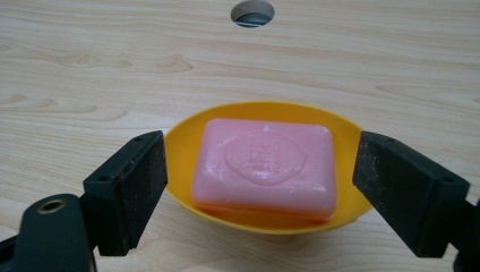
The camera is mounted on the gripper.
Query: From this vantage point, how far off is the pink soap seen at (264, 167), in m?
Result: About 0.133 m from the camera.
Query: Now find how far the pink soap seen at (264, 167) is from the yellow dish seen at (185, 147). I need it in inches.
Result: Just about 2.1 in.
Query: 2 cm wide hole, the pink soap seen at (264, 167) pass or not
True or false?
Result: False
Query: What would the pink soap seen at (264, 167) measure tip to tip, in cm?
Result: Best guess, 7.5 cm.
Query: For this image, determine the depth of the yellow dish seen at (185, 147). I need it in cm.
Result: It's roughly 15.4 cm from the lens.
